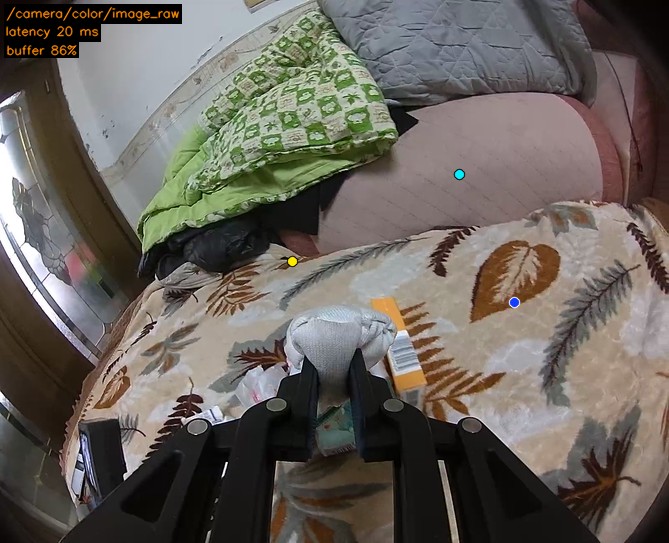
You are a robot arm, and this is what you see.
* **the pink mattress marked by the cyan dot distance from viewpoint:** 35.4 cm.
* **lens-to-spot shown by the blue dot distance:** 23.6 cm.
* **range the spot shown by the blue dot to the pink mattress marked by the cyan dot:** 23.5 cm.
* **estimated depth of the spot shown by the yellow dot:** 50.8 cm.
